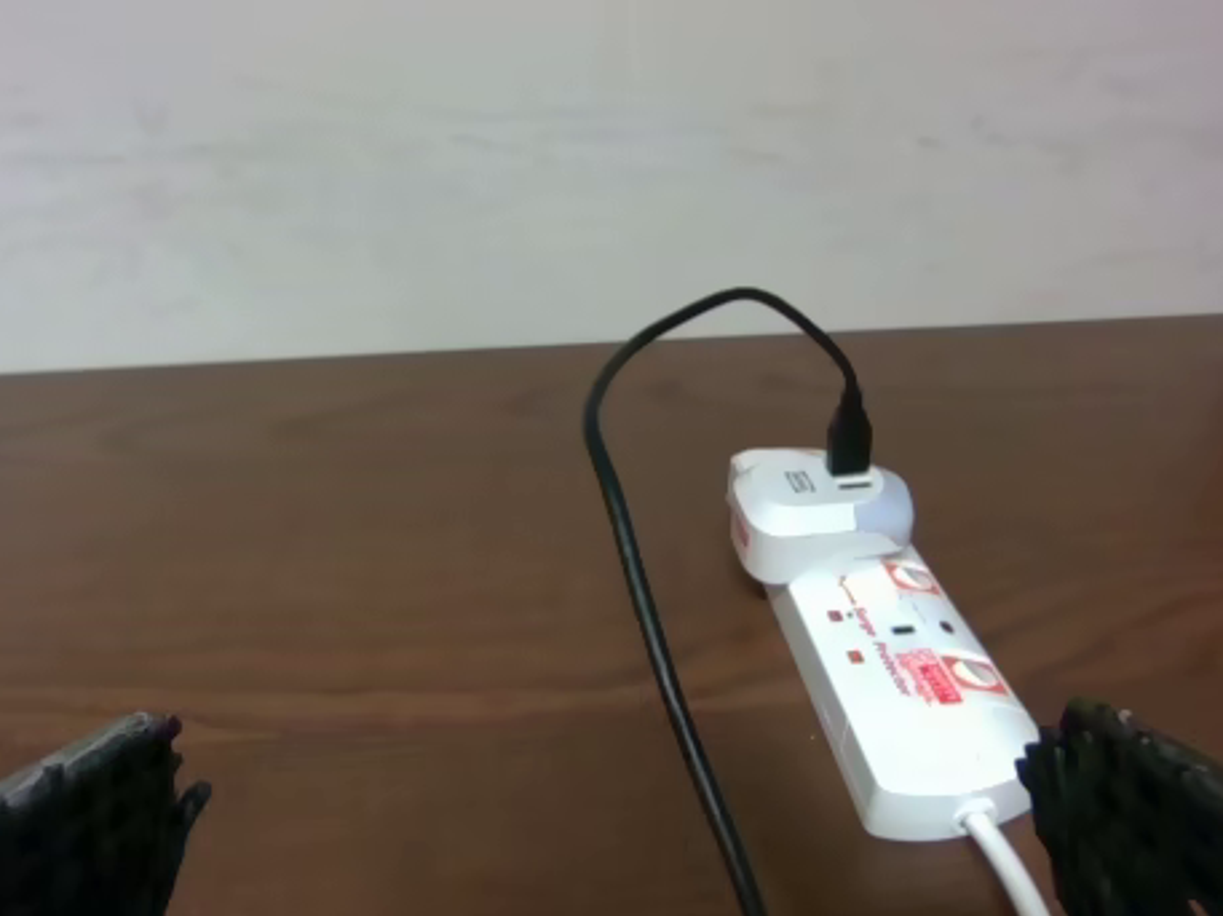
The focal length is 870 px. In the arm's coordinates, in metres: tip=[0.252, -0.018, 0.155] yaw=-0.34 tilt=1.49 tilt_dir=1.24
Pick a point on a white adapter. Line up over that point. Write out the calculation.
White adapter: pixel (814, 510)
Where the gripper would land: below the picture
Error right in the picture ≈ 0.082 m
Error up in the picture ≈ 0.226 m
Picture right, in the arm's axes = (cos(yaw), sin(yaw)) = (cos(-0.34), sin(-0.34)) = (0.943, -0.333)
Picture up, in the arm's axes = (-sin(yaw), cos(yaw)) = (0.333, 0.943)
Move = error right × picture right + error up × picture up = 0.082 × (0.943, -0.333) + 0.226 × (0.333, 0.943) = (0.153, 0.186) m
Target = tip + move = (0.252, -0.018) + (0.153, 0.186) = (0.405, 0.168) m
Distance to move = √(0.153² + 0.186²) = 0.241 m
Lined up already (within 0.02 m)? 0.241 ≥ 0.02, so no
